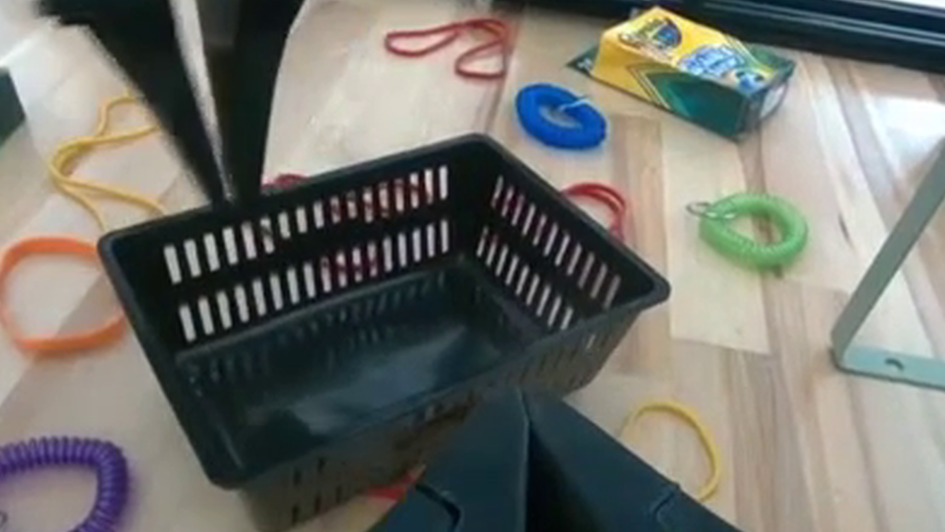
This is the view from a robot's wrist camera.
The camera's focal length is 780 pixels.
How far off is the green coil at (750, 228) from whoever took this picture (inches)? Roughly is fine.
about 15 inches

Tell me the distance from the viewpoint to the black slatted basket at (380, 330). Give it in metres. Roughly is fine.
about 0.31 metres

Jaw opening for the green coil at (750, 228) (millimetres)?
about 51 millimetres

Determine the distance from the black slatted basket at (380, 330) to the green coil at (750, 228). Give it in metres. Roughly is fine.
about 0.19 metres

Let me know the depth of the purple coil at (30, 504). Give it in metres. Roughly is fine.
about 0.24 metres

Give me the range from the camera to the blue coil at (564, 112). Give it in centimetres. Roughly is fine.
about 44 centimetres

